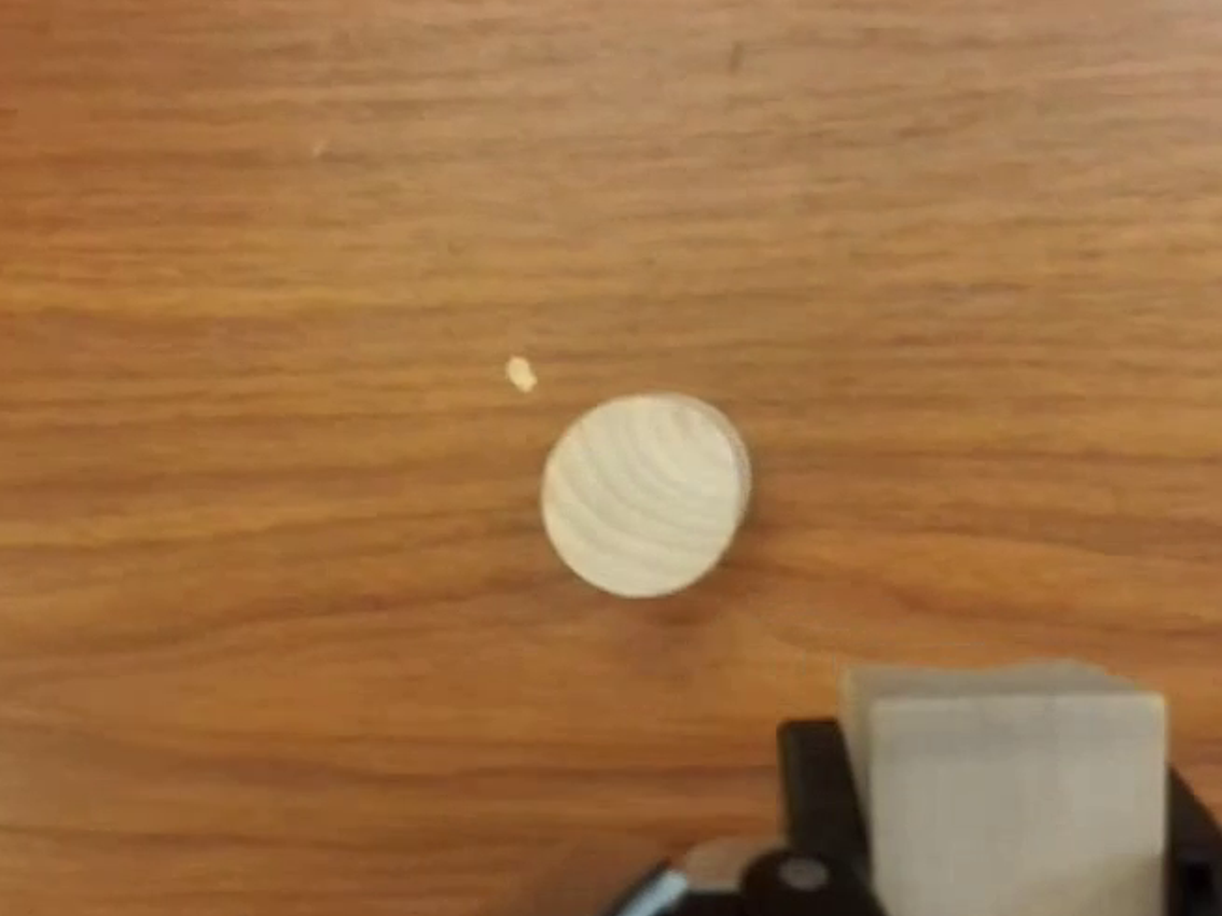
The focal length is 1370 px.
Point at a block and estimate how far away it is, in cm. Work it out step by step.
Pixel: (1019, 840)
Endpoints: (868, 834), (1165, 828)
Apparent size = √((1165 - 868)² + (834 - 828)²) = 297 px
Actual size ≈ 3.1 cm
Distance = focal length · actual size / apparent size = 1370 · 3.1 / 297 = 14.3 cm
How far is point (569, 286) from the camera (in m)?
0.231
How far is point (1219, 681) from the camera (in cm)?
23.5
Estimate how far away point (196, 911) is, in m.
0.260
